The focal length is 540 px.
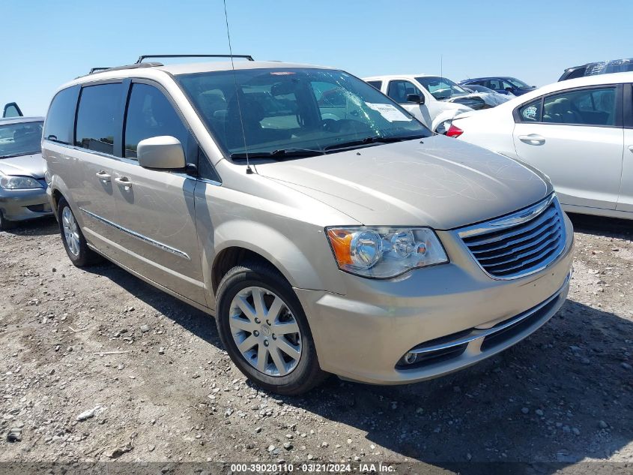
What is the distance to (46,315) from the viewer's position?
4.46 metres

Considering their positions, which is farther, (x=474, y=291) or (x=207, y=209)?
(x=207, y=209)

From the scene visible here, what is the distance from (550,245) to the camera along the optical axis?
9.43ft

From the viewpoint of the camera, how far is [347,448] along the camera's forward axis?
2598mm

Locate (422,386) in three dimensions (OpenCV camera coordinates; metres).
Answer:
(0.59, 0.84, 3.02)

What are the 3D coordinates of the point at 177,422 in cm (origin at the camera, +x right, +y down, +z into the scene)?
(-75, 99, 289)

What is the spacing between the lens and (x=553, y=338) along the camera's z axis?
11.2 feet

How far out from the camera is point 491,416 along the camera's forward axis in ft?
8.93

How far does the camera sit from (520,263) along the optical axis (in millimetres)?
2645

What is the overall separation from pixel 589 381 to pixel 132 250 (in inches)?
124

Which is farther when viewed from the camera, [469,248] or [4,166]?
[4,166]

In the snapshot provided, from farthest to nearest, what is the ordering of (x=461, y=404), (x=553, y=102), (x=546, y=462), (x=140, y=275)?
(x=553, y=102)
(x=140, y=275)
(x=461, y=404)
(x=546, y=462)

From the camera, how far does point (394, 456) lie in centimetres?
252

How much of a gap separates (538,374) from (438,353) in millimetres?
902

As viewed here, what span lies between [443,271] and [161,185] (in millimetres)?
1913

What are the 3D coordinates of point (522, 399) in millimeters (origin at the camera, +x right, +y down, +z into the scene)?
(1086, 853, 2828)

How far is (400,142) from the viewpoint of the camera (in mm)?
3568

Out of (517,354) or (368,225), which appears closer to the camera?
(368,225)

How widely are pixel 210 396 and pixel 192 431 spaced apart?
1.04 feet

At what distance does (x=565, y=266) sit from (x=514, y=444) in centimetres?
102

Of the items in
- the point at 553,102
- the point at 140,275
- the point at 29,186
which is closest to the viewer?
the point at 140,275

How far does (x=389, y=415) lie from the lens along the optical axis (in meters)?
2.81

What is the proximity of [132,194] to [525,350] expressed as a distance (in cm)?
278
